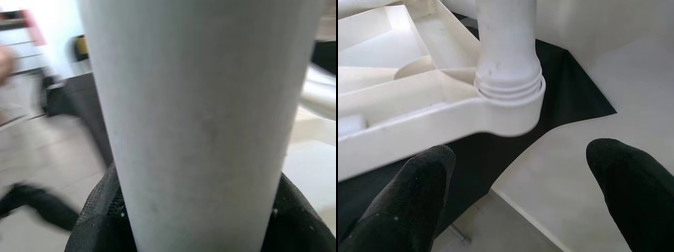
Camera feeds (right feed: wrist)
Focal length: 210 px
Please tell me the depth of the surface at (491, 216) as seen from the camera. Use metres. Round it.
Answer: 0.91m
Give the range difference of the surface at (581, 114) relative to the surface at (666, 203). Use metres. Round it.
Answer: 0.28m
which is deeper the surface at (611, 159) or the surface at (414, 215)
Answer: the surface at (611, 159)
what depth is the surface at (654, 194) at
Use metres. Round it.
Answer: 0.06m
